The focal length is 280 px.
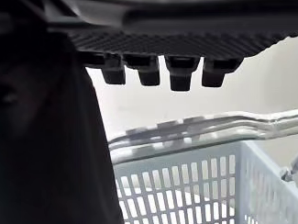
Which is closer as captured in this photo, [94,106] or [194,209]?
[94,106]

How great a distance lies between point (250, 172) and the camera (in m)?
0.392

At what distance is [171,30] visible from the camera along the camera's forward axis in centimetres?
6.4

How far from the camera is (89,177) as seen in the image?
7.3 cm

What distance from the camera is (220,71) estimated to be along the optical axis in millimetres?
119

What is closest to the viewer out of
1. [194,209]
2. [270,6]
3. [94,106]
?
[270,6]

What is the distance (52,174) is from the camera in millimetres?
65

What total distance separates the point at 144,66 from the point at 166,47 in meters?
0.042

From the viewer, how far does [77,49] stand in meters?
0.072

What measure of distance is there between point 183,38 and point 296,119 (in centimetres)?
20.0

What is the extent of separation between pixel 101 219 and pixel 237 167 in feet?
1.241

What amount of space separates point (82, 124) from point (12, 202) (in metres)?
0.021

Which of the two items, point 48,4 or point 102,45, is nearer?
point 48,4

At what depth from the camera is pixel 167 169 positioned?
42.7cm

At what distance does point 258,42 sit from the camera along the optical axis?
7.3cm

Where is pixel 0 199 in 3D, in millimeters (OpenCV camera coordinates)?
(-29, 17, 61)

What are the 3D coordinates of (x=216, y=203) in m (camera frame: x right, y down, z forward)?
(0.111, 0.150, 0.456)
